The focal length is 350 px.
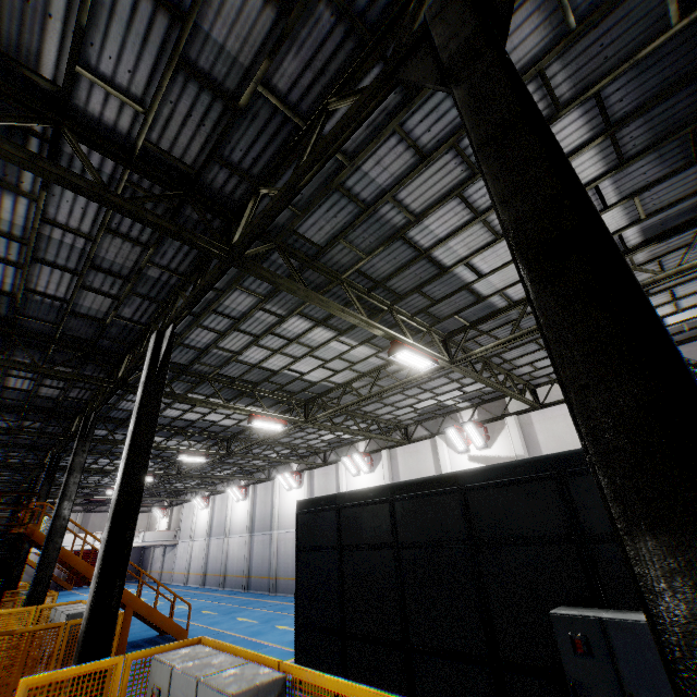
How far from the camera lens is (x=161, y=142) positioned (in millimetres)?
5641

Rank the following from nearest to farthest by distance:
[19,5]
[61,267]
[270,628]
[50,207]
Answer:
[19,5]
[50,207]
[61,267]
[270,628]

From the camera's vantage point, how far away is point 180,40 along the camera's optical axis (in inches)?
176

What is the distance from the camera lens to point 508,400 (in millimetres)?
17188

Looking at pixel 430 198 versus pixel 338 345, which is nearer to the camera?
pixel 430 198

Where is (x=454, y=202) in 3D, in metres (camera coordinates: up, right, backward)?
(2.94, 2.13, -7.00)

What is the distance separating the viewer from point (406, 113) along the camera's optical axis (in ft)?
17.7

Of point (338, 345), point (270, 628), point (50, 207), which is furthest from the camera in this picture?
point (270, 628)

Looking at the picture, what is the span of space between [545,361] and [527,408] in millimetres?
3255

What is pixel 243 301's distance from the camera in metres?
9.46

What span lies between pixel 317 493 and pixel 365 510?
56.3 feet

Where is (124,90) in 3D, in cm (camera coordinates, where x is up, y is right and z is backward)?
(368, -320, -498)

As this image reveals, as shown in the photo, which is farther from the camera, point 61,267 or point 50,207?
point 61,267

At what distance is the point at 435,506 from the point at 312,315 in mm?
5968

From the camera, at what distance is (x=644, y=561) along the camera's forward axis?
1252 mm

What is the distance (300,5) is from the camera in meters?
4.24

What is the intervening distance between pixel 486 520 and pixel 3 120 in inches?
399

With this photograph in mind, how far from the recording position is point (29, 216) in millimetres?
6719

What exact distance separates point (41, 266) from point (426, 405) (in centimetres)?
1584

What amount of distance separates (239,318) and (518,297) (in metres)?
8.15

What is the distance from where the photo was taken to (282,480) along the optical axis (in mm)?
27328

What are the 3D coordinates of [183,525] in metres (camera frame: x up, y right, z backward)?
(-20.19, -18.82, -39.75)

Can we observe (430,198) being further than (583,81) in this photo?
Yes
